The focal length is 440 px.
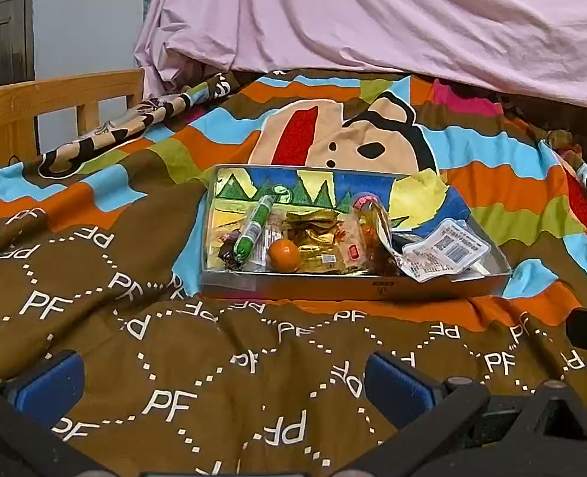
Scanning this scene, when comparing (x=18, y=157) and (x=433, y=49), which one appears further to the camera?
(x=433, y=49)

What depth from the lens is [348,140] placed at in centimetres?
69.4

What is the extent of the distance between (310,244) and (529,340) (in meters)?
0.25

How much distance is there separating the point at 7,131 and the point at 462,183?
68.1cm

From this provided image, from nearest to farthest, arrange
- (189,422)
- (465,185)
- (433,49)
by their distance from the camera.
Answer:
(189,422), (465,185), (433,49)

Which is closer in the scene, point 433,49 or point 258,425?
point 258,425

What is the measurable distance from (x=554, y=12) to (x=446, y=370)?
29.09 inches

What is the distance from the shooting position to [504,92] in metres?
0.77

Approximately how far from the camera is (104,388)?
0.26m

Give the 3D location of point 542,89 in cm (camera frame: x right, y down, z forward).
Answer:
(49.5, -28.4, 72.1)

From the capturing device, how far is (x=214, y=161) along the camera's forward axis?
65.2cm

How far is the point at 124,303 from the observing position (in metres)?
0.33

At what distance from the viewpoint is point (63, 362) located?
10.9 centimetres

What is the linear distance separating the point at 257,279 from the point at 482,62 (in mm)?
661

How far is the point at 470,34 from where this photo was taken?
2.509ft

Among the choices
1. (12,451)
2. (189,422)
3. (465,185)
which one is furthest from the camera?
(465,185)

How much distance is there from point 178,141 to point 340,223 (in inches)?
10.73

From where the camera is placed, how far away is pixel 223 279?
16.22 inches

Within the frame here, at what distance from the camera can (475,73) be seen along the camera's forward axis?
773 mm

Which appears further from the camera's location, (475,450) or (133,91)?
(133,91)

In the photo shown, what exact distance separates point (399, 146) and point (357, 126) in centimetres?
7.7

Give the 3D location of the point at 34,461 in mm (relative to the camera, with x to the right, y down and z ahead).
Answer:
(-41, 37, 56)

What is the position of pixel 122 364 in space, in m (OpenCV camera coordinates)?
(-0.117, 0.088, 0.280)
